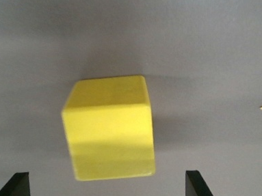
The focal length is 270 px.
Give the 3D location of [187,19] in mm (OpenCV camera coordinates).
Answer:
(38, -53, 176)

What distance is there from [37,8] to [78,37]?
0.107 feet

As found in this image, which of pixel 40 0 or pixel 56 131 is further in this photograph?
pixel 56 131

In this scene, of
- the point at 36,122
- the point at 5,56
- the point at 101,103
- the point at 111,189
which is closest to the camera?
the point at 101,103

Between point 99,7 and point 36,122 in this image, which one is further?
point 36,122

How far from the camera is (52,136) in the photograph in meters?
0.211

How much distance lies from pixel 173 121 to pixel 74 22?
105 millimetres

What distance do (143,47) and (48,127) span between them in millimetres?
96

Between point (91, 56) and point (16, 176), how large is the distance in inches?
3.53

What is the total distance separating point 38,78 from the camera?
191 mm

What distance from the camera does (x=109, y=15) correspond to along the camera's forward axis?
17.4cm

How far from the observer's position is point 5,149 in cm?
21.5

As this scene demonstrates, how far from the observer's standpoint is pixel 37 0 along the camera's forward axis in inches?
6.64

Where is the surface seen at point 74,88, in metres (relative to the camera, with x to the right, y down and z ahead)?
(-0.039, -0.007, 0.183)

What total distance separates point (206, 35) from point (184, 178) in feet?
0.400

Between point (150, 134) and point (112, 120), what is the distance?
2.4 cm

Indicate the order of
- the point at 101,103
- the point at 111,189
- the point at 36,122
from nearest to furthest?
the point at 101,103 < the point at 36,122 < the point at 111,189

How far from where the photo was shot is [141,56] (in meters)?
0.186

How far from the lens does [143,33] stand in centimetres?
17.9

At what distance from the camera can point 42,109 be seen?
201 mm

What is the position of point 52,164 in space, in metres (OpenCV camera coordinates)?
(-0.065, 0.055, 0.222)

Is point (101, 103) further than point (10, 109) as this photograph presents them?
No

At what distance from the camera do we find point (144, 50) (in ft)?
0.604
